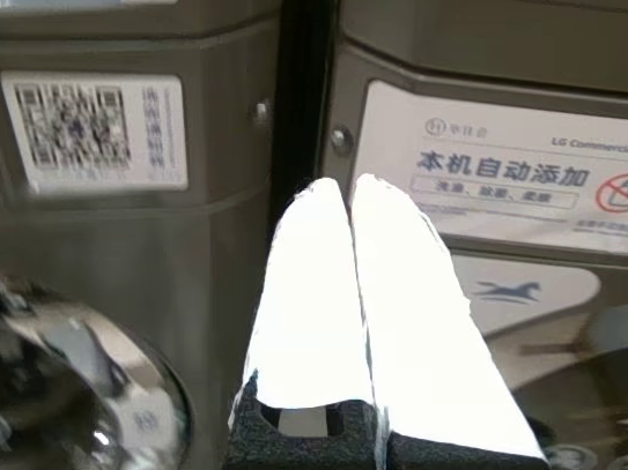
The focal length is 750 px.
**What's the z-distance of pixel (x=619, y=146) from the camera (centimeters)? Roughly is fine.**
43 cm

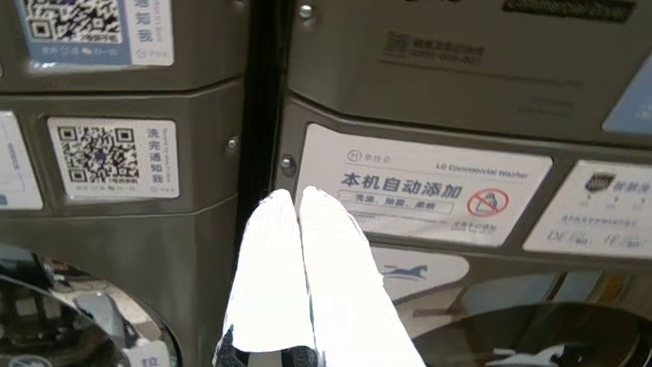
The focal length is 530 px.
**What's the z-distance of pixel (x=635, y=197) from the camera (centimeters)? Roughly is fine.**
49 cm

